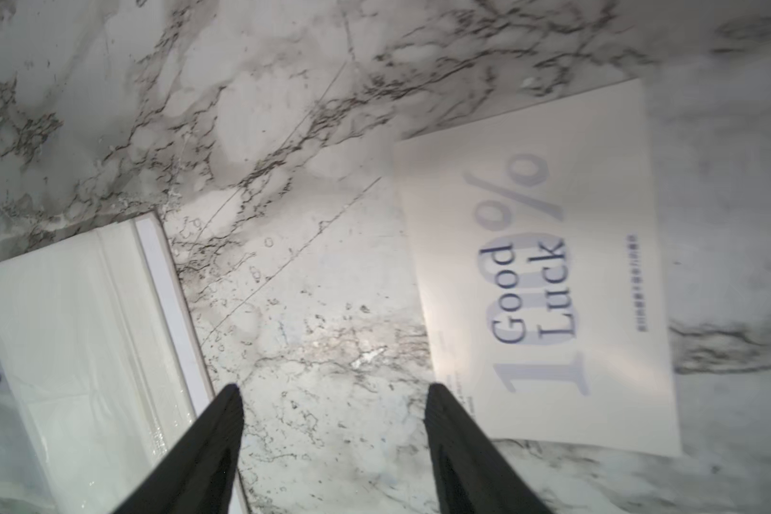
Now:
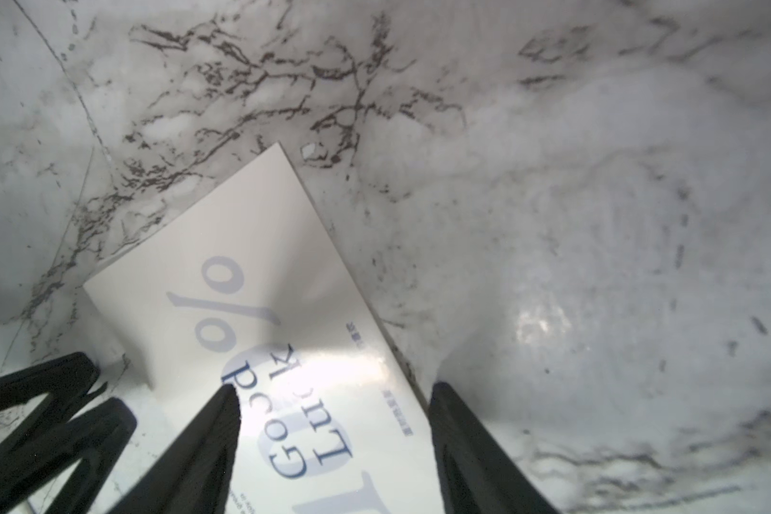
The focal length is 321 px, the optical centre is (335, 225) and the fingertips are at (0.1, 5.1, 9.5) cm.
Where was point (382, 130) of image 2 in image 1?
[592, 73]
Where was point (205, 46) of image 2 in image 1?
out of view
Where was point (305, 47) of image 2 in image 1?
[546, 8]
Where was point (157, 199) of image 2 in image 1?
[388, 105]
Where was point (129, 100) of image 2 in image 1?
[388, 30]
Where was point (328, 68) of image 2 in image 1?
[560, 24]
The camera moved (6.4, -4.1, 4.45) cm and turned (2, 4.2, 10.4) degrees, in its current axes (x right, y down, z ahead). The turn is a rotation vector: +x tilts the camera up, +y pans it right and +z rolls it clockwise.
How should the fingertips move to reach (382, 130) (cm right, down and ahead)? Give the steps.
Match in image 1: (592, 73)
Lens distortion: small
With the camera's turn undone = (592, 73) rotated by (-2, -4.2, -10.4) degrees = (524, 55)
Parallax in x = 524 - 382 = 142 px
Pixels from centre = 524 - 335 = 189 px
Depth = (focal length × move right - pixels from centre × move ahead) / parallax = (321 × 6.4 - 189 × 4.45) / 142 = (2054.4 - 841.05) / 142 = 1213.35 / 142 = 8.5 cm
Right of the camera = (x - centre x) × depth / focal length = (382 - 335) × 8.5 / 321 = 1.2 cm
Down from the camera = (y - centre y) × depth / focal length = (130 - 225) × 8.5 / 321 = -2.5 cm
Offset = (right, down, depth) - fingertips = (1.2, -2.5, 8.5) - (0.1, 5.1, 9.5) = (1.1, -7.6, -1.0) cm
Between the fingers? no
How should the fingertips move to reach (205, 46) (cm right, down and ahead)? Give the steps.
Match in image 1: out of view, so can't triangulate
Estimated depth ≈ 9.1 cm
Right of the camera ≈ -3.7 cm
Down from the camera ≈ -4.7 cm
Offset = (right, down, depth) - fingertips = (-3.7, -4.7, 9.1) - (0.1, 5.1, 9.5) = (-3.8, -9.8, -0.4) cm
Between the fingers? no
